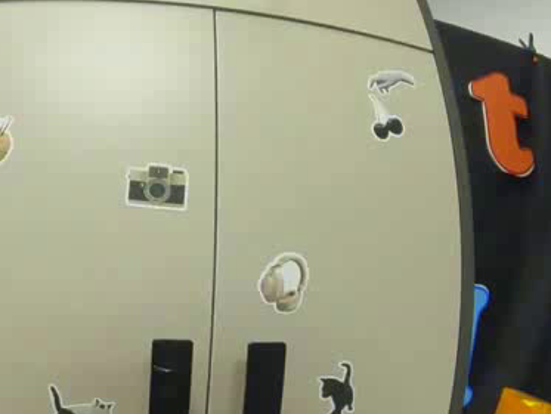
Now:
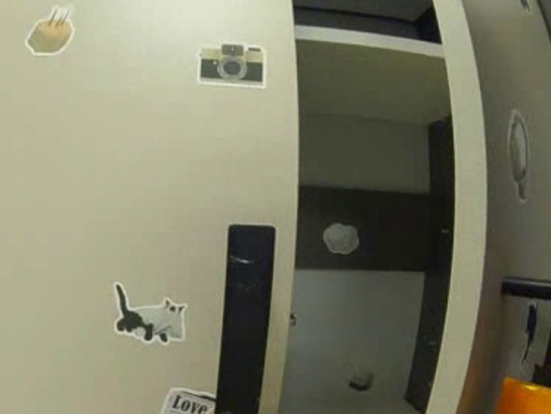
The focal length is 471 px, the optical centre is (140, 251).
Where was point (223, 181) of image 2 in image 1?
[147, 296]
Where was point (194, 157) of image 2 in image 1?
[121, 271]
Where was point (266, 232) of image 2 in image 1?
[185, 345]
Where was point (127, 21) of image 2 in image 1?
[65, 135]
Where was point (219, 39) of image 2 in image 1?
[147, 160]
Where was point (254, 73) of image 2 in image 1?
[177, 195]
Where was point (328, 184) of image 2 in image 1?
hidden
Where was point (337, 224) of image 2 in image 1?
hidden
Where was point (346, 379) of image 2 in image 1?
out of view
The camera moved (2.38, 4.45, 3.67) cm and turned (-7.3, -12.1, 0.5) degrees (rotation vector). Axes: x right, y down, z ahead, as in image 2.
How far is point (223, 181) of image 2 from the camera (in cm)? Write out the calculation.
Match in image 1: (147, 296)
Lens distortion: too large to triangulate
Depth ≈ 30.8 cm
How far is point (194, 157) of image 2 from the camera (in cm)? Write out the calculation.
Match in image 1: (121, 271)
Lens distortion: too large to triangulate
Depth ≈ 31.1 cm
